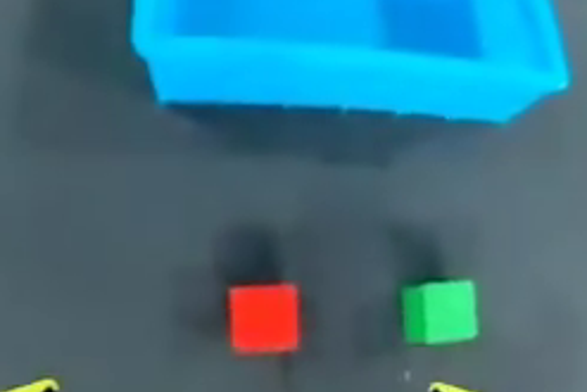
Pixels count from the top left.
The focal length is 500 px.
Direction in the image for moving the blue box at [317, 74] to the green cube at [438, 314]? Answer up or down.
down
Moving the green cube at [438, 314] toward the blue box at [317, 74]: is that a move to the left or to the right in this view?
left
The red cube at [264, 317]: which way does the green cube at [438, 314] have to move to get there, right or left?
left
